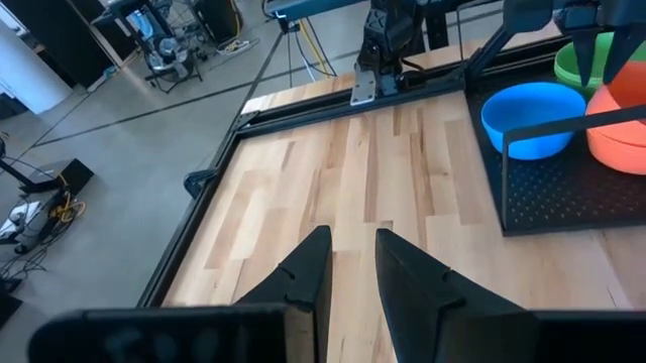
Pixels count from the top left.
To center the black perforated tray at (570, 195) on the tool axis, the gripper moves 0.285 meters to the right and 0.090 meters down.
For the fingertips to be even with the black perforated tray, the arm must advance 0.268 meters.
